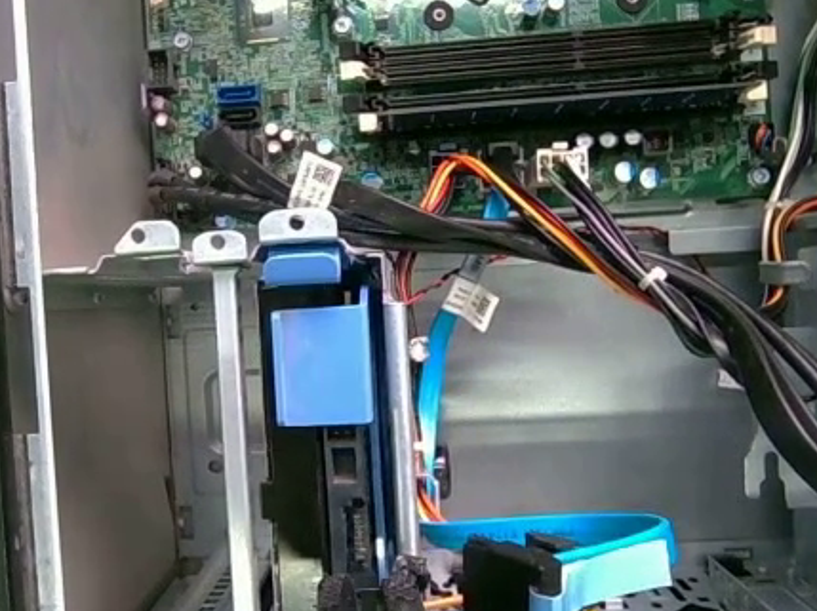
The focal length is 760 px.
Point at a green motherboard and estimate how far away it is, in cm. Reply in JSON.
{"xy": [233, 18], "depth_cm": 30.7}
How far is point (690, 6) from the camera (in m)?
0.29
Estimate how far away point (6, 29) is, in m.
0.16
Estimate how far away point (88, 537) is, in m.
0.23
